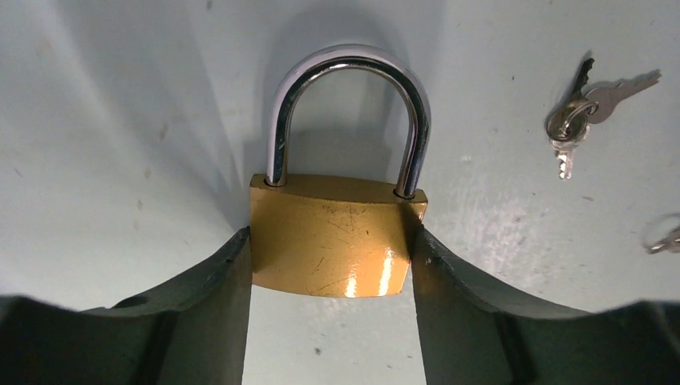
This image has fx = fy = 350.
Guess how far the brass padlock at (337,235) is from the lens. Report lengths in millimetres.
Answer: Approximately 125 mm
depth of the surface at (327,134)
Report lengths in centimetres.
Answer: Approximately 12.7 cm
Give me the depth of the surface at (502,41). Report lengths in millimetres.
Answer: Approximately 116 mm
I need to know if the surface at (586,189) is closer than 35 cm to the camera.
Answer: Yes
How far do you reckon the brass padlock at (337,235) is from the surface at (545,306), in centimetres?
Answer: Approximately 7.2 cm
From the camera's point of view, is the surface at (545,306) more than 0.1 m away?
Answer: No
